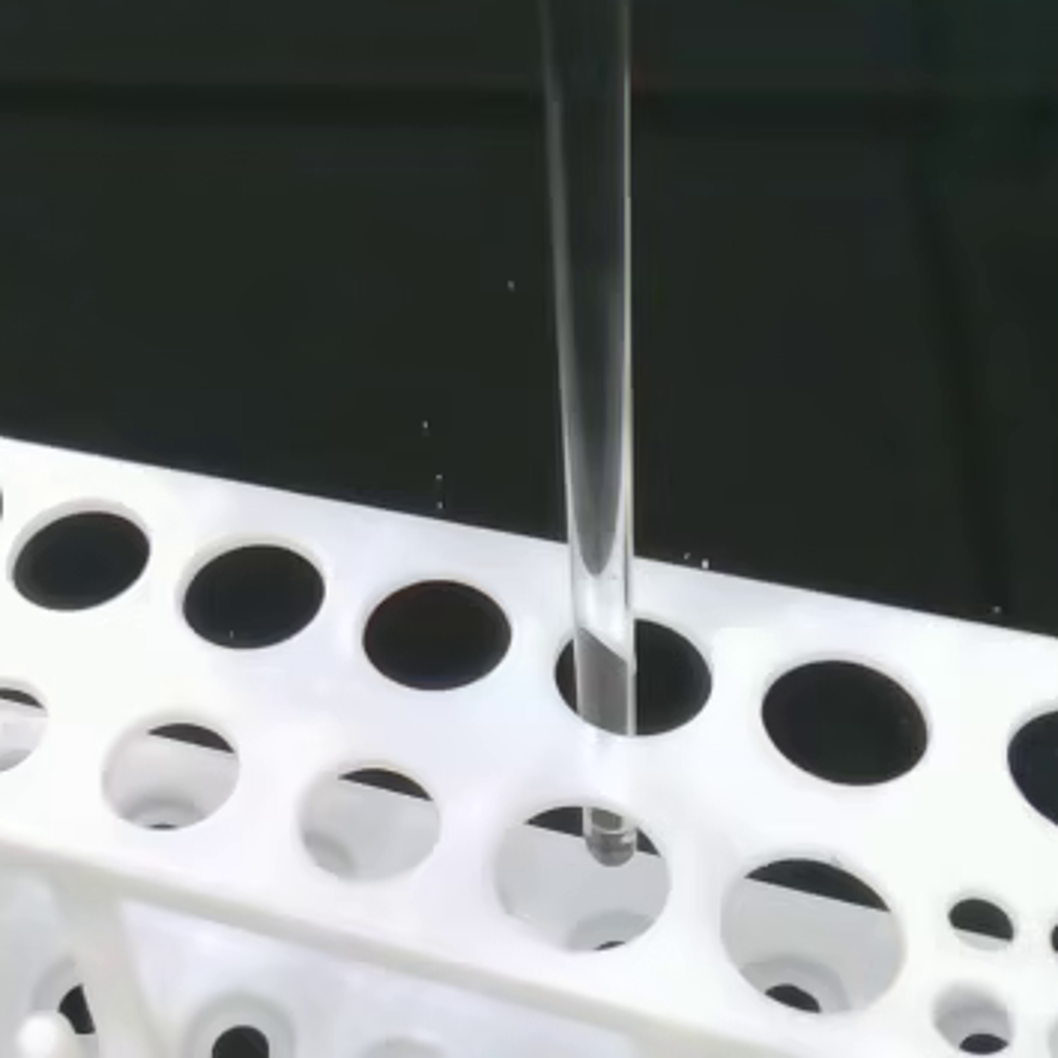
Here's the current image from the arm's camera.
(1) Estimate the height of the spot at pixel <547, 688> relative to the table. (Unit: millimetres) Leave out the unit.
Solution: 90
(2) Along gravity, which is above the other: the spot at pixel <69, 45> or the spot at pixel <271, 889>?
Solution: spot at pixel <271, 889>
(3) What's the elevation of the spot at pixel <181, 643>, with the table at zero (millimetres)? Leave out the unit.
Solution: 91
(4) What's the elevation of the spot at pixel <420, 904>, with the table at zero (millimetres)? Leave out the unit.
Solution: 91
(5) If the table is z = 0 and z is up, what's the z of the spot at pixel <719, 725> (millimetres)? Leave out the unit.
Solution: 90
